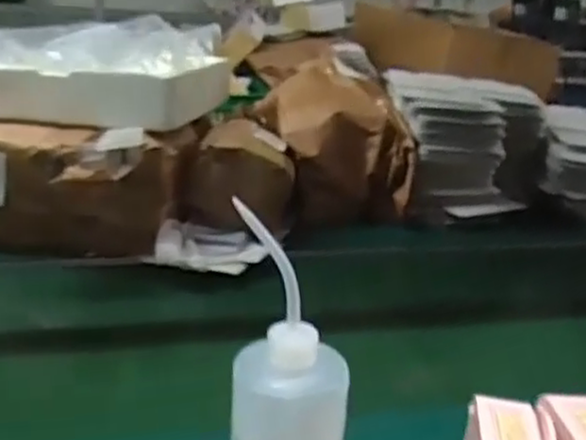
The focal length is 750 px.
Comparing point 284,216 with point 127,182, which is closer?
point 127,182

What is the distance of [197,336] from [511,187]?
1.908 ft

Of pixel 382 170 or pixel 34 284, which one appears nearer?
pixel 34 284

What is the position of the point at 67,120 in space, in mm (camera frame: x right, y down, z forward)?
(-301, -133, 1013)

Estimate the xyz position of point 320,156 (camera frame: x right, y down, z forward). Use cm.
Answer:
(4.0, -9.3, 109.8)

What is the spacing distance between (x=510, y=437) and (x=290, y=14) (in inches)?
65.78

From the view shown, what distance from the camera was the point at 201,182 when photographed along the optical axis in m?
1.02

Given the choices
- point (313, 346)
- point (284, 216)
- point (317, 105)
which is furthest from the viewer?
point (317, 105)

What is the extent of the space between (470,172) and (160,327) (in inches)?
20.49

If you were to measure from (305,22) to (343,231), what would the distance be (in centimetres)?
104.5

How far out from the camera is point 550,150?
1.22m

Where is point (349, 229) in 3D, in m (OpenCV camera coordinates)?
(0.084, 0.015, 1.115)

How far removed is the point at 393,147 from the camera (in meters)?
1.12

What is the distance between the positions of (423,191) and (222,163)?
319mm

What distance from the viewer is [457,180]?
1144 mm

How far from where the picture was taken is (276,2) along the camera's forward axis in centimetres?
206.8

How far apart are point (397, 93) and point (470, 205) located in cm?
20.9

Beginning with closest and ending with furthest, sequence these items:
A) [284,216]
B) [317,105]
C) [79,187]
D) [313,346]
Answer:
[313,346] → [79,187] → [284,216] → [317,105]

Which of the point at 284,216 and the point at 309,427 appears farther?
the point at 284,216

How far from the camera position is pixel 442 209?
1151mm

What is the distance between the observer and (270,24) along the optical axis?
1976 millimetres

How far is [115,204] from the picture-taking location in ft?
3.07

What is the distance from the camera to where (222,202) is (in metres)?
1.03
